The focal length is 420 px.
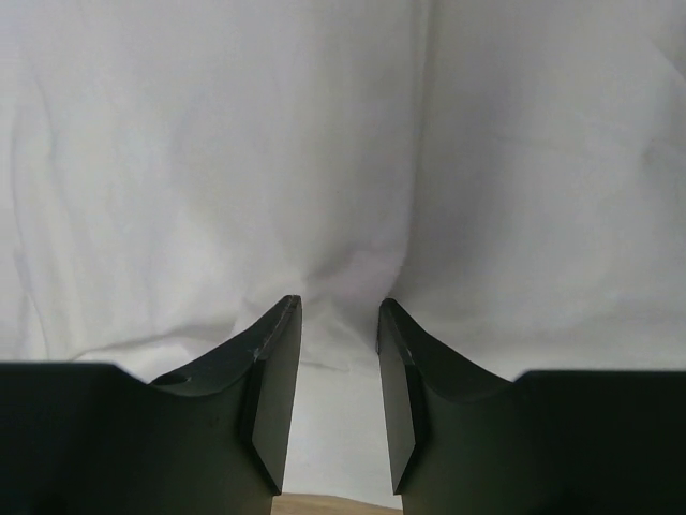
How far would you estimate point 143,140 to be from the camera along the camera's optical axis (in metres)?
0.170

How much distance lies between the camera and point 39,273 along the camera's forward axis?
0.254 meters

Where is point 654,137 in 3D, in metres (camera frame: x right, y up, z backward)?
(0.075, 0.029, -0.101)

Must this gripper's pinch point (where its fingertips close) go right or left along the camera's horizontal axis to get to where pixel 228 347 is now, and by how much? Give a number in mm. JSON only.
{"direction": "left", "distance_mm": 24}

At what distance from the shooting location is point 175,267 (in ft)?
0.643

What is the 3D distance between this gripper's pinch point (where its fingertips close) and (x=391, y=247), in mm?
29

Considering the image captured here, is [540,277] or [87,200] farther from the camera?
[87,200]

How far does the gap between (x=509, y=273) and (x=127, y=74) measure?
0.514ft

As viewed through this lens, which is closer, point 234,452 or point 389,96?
point 234,452

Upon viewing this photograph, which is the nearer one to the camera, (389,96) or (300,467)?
(389,96)

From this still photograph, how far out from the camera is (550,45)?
4.00 inches

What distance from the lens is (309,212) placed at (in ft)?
0.506

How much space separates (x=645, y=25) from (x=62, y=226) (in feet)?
0.833

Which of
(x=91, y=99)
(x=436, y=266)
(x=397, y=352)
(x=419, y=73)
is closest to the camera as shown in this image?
(x=397, y=352)

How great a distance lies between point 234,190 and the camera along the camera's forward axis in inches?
6.46

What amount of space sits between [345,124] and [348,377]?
10.9 cm

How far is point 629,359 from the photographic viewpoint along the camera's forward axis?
129mm

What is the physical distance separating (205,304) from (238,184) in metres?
0.067

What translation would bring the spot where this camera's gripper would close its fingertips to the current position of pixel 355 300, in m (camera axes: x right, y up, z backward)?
(0.007, 0.001, -0.015)

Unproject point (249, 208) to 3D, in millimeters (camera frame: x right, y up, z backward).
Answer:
(-38, 19, -165)

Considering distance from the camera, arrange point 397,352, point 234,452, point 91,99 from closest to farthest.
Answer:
1. point 234,452
2. point 397,352
3. point 91,99

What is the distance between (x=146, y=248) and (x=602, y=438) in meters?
0.204

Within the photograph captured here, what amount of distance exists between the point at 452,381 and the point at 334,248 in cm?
8.8

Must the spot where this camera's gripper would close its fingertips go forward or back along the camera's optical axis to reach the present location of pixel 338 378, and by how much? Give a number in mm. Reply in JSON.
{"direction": "forward", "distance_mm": 40}

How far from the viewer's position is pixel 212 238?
18.0 centimetres

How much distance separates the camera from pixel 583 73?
3.98 inches

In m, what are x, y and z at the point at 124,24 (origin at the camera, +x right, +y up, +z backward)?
(-0.079, 0.084, -0.149)
